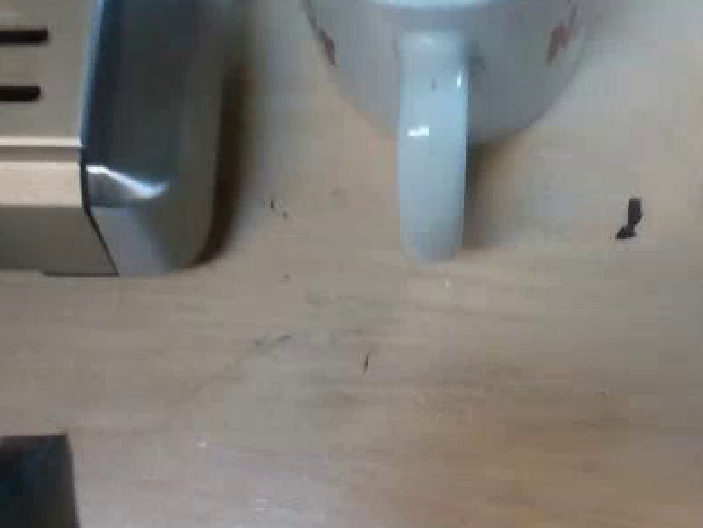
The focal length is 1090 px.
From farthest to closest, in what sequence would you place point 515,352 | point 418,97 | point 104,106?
point 515,352 → point 104,106 → point 418,97

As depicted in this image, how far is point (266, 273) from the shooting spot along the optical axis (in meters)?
0.324

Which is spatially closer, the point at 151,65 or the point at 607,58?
the point at 151,65

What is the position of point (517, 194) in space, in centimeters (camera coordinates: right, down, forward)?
(4.9, -2.0, 32.3)

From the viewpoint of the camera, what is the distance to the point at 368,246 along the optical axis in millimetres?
323

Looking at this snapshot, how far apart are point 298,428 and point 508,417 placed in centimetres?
5.9

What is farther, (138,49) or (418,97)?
(138,49)

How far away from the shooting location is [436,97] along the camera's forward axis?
24.5 centimetres

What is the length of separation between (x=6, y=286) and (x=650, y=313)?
0.189 meters

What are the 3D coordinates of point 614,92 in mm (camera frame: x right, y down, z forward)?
(79, -52, 328)

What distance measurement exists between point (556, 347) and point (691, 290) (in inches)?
1.65

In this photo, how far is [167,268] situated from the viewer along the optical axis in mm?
309

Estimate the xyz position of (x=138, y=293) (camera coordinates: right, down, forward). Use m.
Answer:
(-0.063, 0.009, 0.326)

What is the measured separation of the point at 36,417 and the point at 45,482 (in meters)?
0.228

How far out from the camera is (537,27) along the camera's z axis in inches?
10.29

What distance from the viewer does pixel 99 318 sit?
1.068 ft

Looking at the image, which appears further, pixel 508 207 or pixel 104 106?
pixel 508 207

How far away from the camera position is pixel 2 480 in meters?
0.096

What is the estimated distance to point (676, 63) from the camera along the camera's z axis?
0.328m

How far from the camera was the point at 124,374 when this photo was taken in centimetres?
32.0

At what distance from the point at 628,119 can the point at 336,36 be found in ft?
0.333

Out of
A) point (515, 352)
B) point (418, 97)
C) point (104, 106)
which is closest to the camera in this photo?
point (418, 97)
